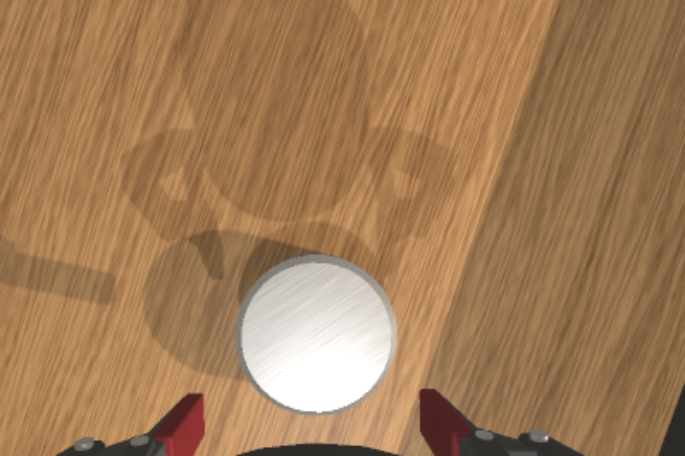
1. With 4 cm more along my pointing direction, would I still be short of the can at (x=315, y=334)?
Yes
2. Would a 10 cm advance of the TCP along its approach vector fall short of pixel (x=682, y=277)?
No
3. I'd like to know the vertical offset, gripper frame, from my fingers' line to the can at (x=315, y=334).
Up: 1.7 cm
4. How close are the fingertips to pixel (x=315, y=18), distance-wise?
21.7 cm
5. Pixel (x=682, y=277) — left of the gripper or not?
No
